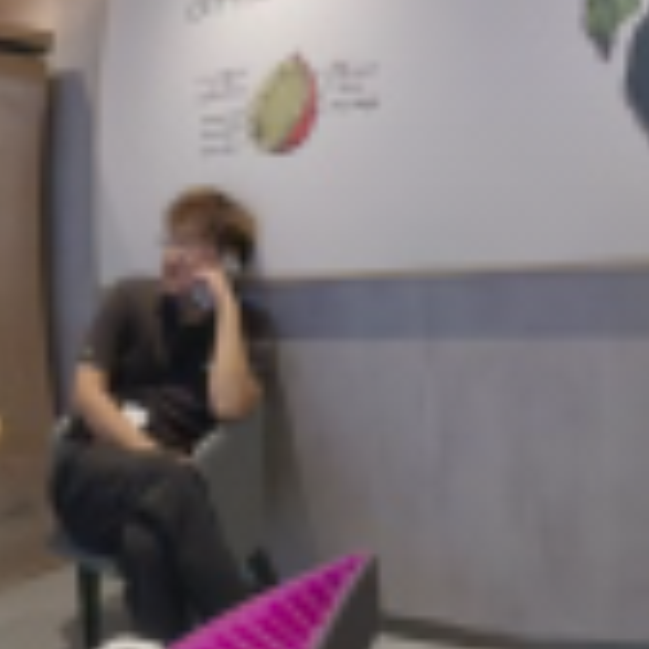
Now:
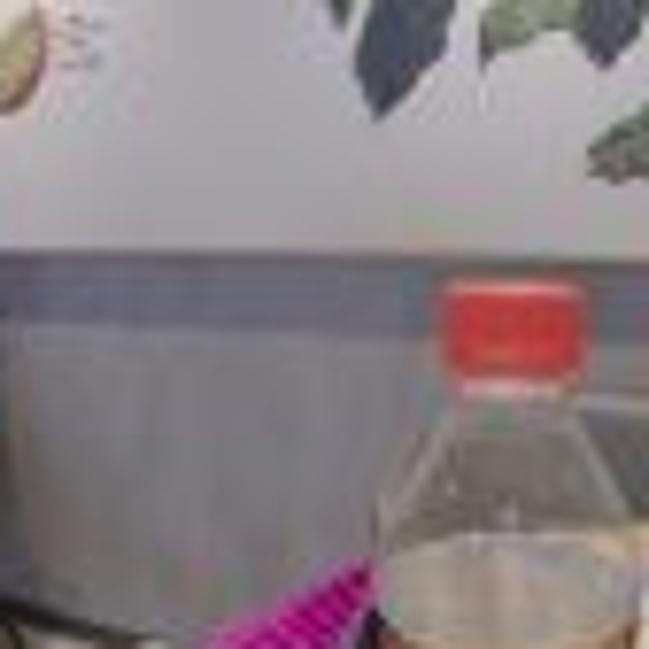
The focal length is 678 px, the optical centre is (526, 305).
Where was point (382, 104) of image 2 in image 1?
out of view
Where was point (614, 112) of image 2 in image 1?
out of view
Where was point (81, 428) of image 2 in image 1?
[379, 432]
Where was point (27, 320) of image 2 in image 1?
[319, 340]
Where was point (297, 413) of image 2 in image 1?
[592, 407]
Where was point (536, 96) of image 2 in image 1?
out of view
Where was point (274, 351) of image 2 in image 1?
[570, 353]
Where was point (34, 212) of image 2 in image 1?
[325, 242]
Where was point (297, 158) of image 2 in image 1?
[582, 181]
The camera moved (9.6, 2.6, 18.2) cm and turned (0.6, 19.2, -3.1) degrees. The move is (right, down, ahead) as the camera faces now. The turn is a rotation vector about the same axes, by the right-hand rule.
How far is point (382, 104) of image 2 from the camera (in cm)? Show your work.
In image 1: out of view, so can't triangulate
Depth by eye ≈ 125.8 cm
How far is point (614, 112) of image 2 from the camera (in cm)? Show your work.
In image 1: out of view, so can't triangulate
Depth by eye ≈ 129.3 cm
